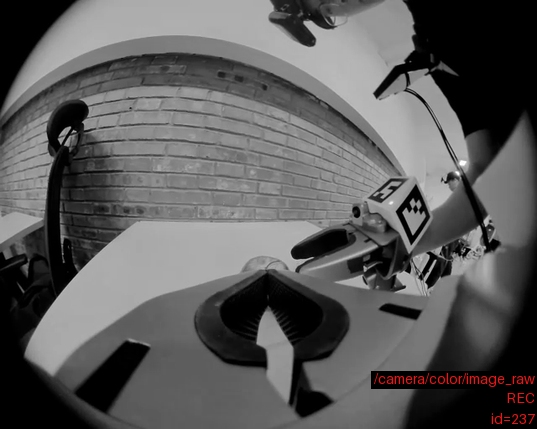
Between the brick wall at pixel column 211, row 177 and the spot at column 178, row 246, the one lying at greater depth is the brick wall at pixel column 211, row 177.
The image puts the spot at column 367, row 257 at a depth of 11.7 cm.
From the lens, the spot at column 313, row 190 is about 67.8 cm away.
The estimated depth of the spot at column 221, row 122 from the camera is 40.8 cm.
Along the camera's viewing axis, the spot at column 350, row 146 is 73.7 cm out.
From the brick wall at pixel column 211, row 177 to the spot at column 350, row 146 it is 90.4 cm.
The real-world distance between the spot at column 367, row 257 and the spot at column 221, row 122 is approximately 57.2 cm.
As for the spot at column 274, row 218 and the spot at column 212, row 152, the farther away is the spot at column 274, row 218.
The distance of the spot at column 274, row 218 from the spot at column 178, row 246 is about 42.2 cm.
